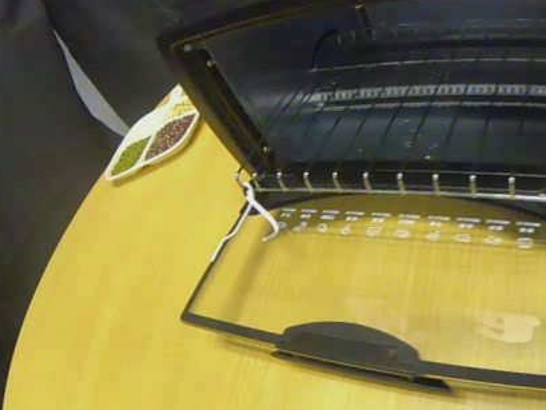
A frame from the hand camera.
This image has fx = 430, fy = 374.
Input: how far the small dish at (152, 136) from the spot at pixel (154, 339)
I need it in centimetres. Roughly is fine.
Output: 29 centimetres
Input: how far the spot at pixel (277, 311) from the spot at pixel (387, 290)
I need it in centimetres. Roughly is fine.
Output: 7 centimetres
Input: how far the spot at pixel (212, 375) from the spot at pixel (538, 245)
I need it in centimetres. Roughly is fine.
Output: 22 centimetres
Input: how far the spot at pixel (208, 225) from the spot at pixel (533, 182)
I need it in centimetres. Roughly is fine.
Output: 25 centimetres
